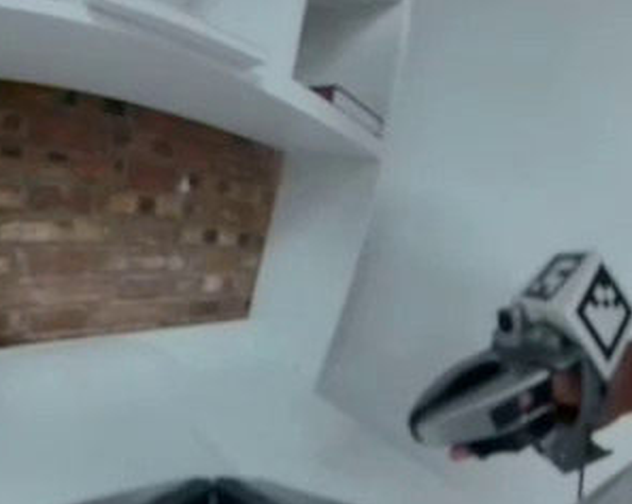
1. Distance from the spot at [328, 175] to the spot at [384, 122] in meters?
0.154
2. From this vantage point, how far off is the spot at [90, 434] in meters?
0.201
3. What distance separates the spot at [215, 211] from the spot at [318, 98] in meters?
0.378
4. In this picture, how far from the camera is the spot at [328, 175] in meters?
0.703
